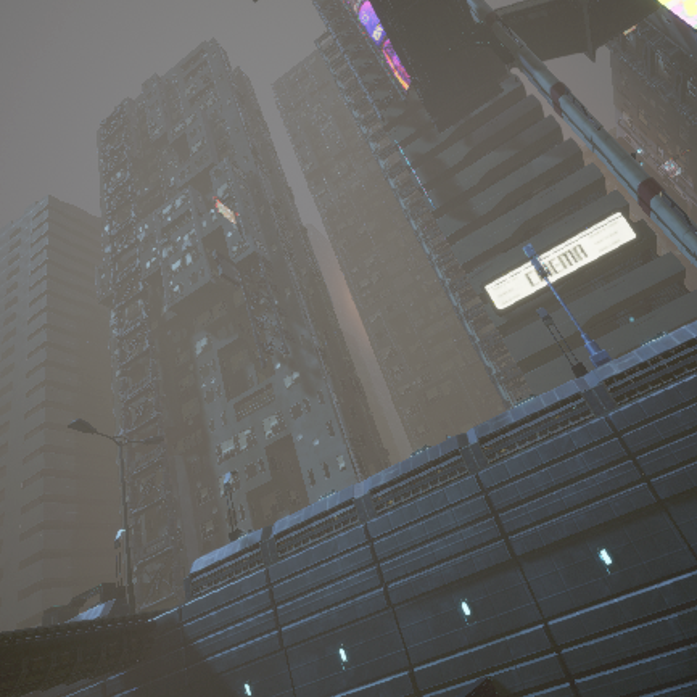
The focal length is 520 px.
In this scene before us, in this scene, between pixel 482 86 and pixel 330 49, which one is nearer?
pixel 482 86

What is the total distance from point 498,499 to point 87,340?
235ft

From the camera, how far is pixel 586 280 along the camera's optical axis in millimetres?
36771

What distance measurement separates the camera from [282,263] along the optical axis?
174 ft

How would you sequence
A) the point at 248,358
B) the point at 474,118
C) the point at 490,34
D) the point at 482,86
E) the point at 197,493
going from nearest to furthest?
1. the point at 490,34
2. the point at 482,86
3. the point at 474,118
4. the point at 197,493
5. the point at 248,358

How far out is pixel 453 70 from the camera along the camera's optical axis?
39.2 m

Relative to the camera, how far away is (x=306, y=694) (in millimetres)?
24881

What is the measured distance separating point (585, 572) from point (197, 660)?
1967 centimetres

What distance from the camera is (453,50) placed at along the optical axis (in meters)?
36.8

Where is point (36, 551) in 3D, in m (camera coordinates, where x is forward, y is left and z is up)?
(57.12, 33.93, -21.66)

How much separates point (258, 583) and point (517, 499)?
545 inches

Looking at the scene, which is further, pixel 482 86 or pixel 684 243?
pixel 482 86

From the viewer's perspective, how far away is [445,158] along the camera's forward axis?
144ft

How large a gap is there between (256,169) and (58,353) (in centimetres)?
3759

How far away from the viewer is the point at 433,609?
76.6ft

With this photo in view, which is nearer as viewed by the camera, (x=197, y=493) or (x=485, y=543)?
(x=485, y=543)

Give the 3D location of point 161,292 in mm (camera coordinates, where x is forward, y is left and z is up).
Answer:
(58437, 21645, 6679)

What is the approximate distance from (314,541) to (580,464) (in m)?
13.3

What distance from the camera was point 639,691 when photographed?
1931 centimetres

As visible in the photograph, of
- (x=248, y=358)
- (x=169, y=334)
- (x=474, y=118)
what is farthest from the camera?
(x=169, y=334)

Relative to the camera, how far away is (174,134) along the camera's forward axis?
6783cm

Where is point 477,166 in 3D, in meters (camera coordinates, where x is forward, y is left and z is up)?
(42.20, -10.70, 15.36)

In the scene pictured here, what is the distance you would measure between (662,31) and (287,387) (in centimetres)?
4294
